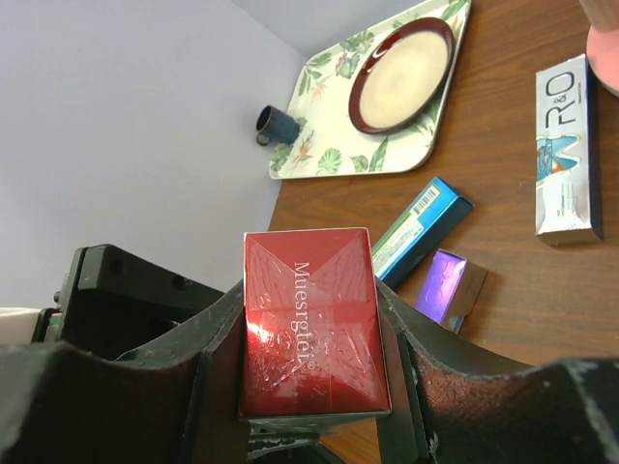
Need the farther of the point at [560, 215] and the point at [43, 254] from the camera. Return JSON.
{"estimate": "point at [43, 254]"}
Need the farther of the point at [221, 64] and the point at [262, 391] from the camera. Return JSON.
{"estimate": "point at [221, 64]"}
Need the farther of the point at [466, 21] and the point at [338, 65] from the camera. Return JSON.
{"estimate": "point at [338, 65]"}
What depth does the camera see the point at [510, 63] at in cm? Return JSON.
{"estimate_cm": 48.5}
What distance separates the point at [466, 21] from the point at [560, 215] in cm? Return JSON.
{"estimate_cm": 35.2}
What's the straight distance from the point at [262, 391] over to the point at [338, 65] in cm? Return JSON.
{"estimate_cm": 80.7}
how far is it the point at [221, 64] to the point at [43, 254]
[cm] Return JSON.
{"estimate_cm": 49.6}
